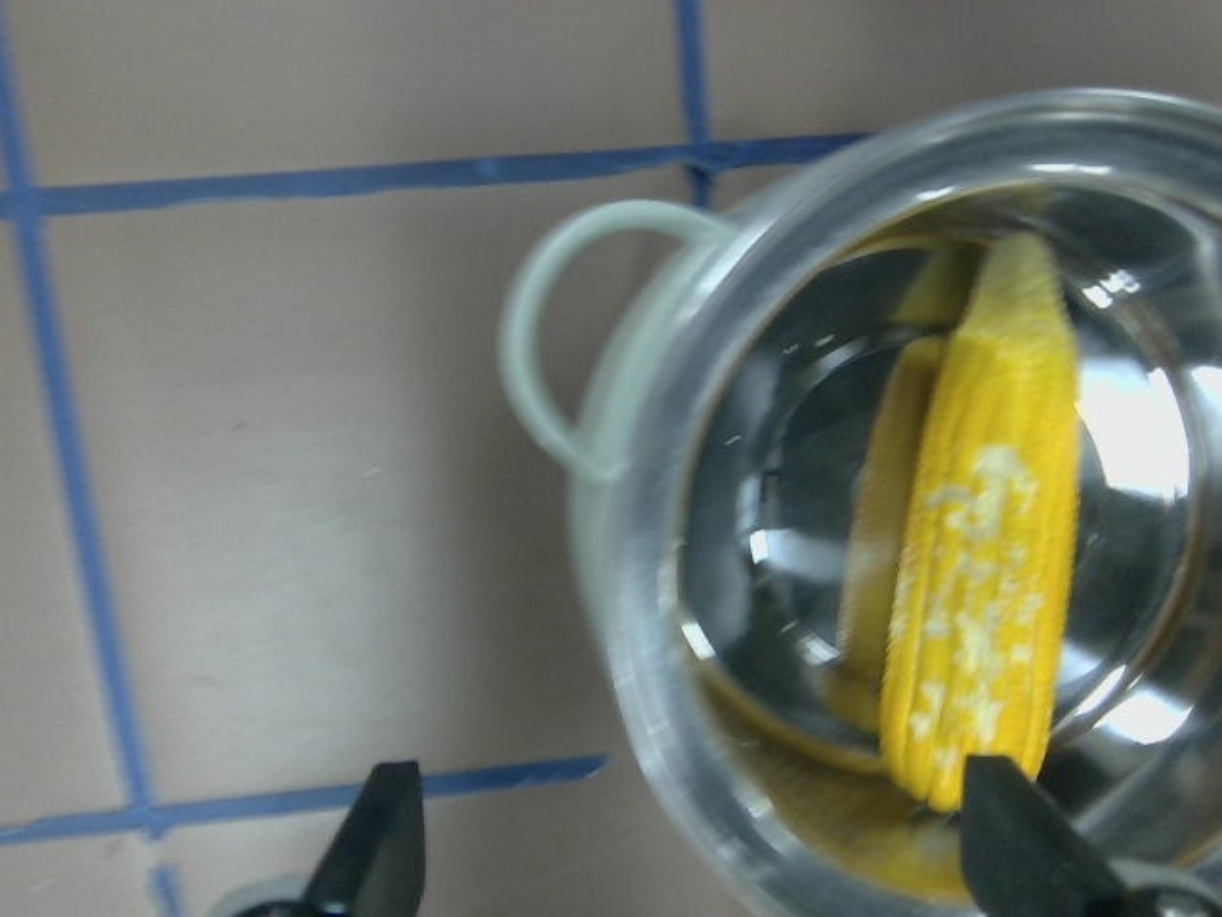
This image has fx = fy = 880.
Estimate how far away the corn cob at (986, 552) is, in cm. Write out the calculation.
Physical size ≈ 18.9 cm
Edge pixels: (951, 809), (1030, 235)
Size in pixels = √((1030 − 951)² + (809 − 235)²) = 579 px
Distance from the camera = focal length × physical size / size in pixels = 880 × 18.9 / 579 = 28.7 cm
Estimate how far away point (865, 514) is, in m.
0.321
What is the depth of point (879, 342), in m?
0.312
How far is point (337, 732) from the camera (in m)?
0.357
